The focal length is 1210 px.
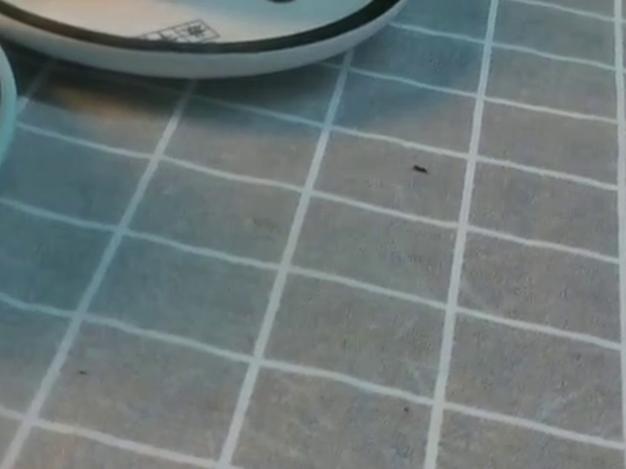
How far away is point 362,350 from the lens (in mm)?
325

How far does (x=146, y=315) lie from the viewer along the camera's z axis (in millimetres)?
323

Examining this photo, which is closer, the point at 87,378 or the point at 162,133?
the point at 87,378

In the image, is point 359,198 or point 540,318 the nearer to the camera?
point 540,318

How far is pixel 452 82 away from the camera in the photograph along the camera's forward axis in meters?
0.44

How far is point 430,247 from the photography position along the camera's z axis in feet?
1.20

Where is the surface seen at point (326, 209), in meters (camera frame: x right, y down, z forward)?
(0.004, -0.007, 0.372)

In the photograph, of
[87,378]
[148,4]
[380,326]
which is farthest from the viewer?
[148,4]

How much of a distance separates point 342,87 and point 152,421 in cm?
17.3

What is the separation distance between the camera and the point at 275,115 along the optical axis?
408 millimetres

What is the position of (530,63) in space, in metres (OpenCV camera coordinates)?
(0.079, -0.062, 0.460)

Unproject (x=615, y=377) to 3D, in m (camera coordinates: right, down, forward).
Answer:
(0.082, 0.039, 0.333)

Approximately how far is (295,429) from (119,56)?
149 millimetres

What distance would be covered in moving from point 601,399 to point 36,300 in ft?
0.50

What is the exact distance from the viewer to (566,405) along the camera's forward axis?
1.054ft

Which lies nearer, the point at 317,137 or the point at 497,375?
the point at 497,375

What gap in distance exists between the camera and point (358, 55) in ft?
1.47

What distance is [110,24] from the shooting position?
428mm

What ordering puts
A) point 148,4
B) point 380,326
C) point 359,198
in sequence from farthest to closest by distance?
point 148,4 → point 359,198 → point 380,326

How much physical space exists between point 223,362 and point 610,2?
10.73 inches

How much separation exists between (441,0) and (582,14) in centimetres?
5.7

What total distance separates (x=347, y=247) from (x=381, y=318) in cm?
3.1

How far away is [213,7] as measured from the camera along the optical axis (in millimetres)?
446
